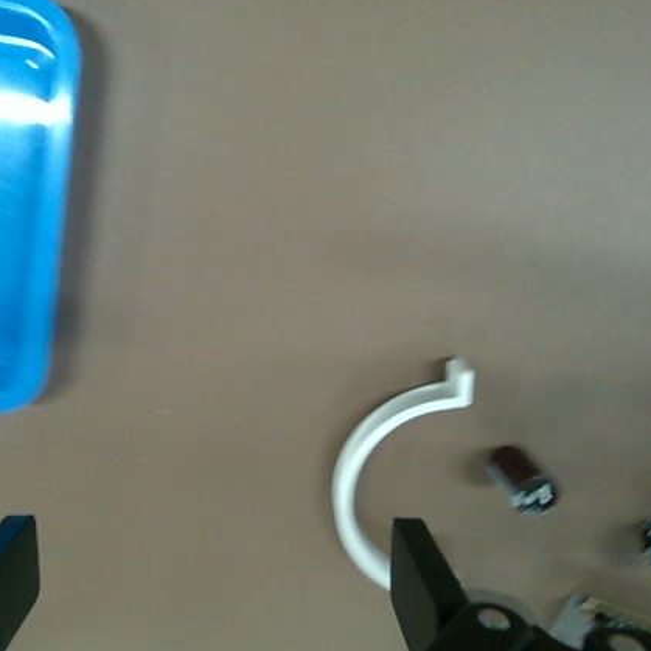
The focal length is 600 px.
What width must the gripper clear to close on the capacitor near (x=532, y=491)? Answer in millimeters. 27
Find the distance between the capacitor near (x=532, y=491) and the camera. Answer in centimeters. 38.9
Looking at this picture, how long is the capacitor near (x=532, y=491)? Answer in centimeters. 5.2
